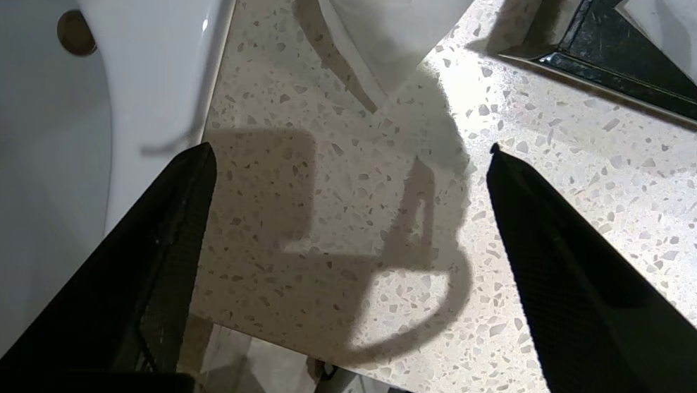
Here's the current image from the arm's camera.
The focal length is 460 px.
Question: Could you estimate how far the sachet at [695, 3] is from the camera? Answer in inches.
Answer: about 6.0 inches

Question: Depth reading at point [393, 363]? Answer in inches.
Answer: about 8.2 inches

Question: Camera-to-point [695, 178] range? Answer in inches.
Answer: about 7.0 inches

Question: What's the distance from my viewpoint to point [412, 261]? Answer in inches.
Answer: about 7.6 inches

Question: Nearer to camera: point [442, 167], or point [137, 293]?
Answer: point [137, 293]

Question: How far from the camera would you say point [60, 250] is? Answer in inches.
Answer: about 36.3 inches

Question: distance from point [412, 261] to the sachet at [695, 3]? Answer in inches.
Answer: about 5.1 inches

